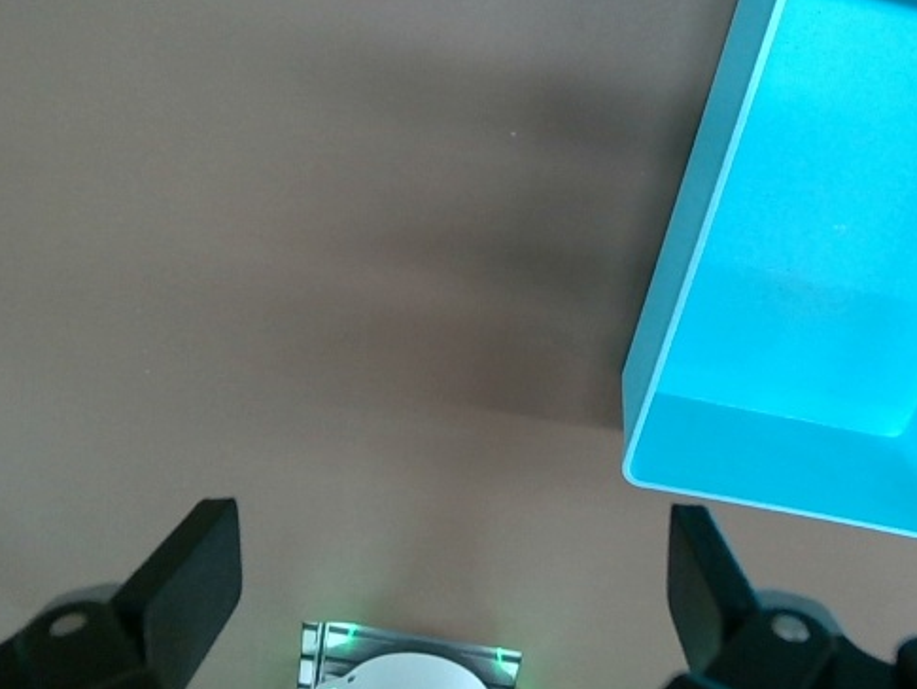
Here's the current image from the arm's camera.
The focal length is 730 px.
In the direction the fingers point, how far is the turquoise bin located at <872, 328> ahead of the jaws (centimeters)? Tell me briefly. I'd say 34.8 centimeters.
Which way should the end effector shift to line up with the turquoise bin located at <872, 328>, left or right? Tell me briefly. Going by the photo, right.
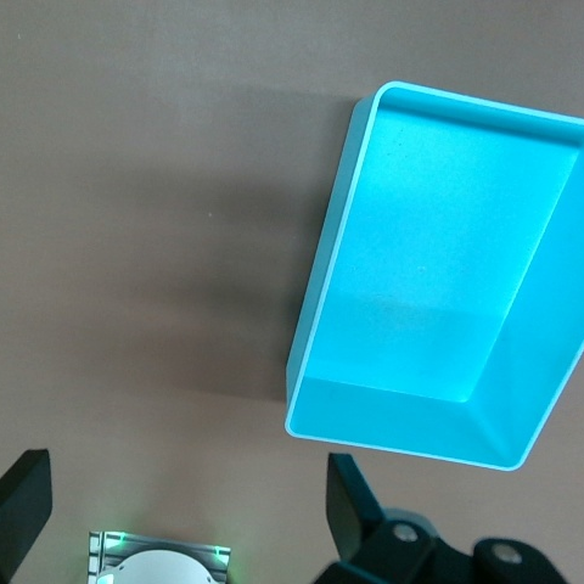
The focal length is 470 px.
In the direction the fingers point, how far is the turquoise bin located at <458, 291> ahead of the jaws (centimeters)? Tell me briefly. I'd say 33.8 centimeters.
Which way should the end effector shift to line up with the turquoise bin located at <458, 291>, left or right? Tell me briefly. Going by the photo, right.
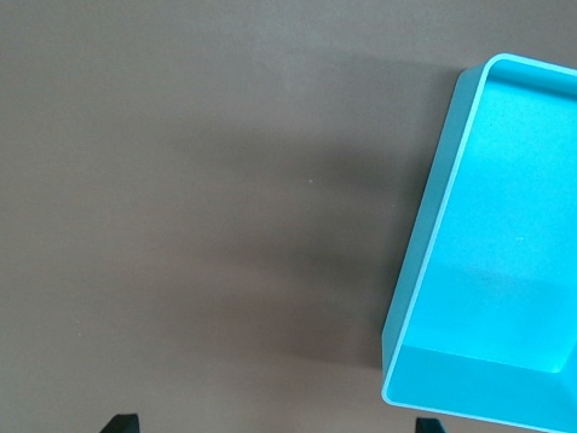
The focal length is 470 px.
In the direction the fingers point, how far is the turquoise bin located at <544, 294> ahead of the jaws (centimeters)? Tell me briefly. I'd say 34.7 centimeters.
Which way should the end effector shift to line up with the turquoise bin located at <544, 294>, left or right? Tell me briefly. Going by the photo, right.
